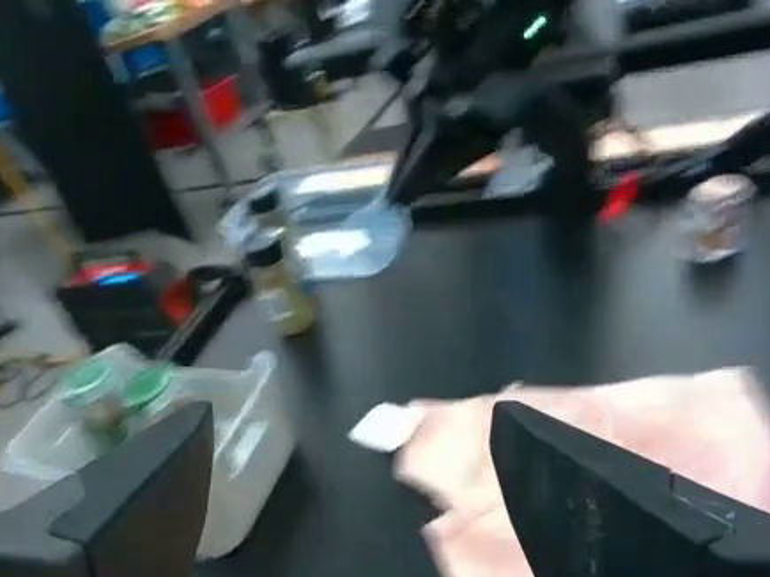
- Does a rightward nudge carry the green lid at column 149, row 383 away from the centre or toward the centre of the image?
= toward the centre
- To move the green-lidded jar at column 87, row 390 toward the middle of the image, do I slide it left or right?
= right
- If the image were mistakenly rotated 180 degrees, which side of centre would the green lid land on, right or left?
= right
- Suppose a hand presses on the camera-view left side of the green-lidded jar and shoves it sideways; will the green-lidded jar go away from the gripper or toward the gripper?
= toward the gripper
